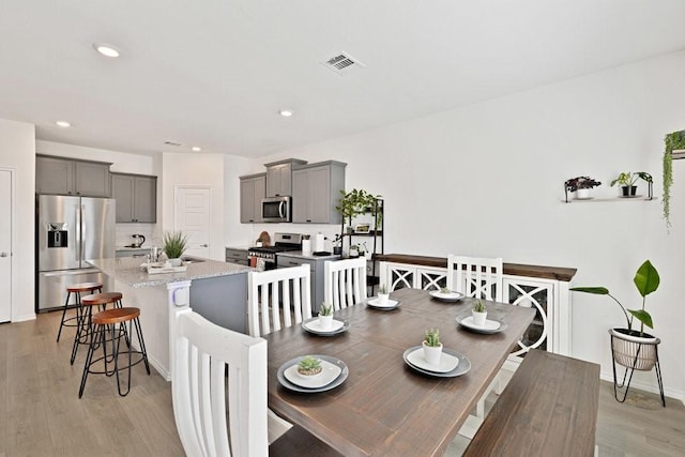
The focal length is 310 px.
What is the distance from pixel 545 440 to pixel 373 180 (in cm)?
352

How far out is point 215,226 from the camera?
19.8ft

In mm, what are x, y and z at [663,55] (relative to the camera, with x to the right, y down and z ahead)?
(2594, -1403, 2477)

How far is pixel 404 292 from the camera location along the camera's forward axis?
2.47 m

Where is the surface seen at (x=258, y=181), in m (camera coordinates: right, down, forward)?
(-1.61, -0.90, 5.86)

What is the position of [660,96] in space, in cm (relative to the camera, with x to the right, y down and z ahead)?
(260, -108, 250)

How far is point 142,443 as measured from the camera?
1.93 meters

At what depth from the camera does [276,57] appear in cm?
249

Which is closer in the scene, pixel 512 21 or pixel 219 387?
pixel 219 387

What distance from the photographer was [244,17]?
2.03 meters

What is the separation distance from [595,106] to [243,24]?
3.05 meters

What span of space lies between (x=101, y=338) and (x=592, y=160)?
207 inches

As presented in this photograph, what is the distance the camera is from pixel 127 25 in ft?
6.88

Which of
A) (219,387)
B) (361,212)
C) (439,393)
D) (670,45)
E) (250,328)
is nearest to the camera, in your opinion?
(219,387)

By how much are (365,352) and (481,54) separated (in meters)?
2.43

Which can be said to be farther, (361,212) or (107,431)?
(361,212)

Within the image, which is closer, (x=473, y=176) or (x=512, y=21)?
(x=512, y=21)

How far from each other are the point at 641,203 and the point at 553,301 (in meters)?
1.09

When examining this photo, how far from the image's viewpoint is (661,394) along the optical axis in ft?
7.73

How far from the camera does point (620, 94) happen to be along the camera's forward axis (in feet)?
8.70

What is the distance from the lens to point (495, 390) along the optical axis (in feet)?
8.48

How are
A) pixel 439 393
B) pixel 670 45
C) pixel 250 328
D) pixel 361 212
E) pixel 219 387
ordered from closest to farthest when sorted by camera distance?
pixel 219 387, pixel 439 393, pixel 250 328, pixel 670 45, pixel 361 212

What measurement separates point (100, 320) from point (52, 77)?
2304mm
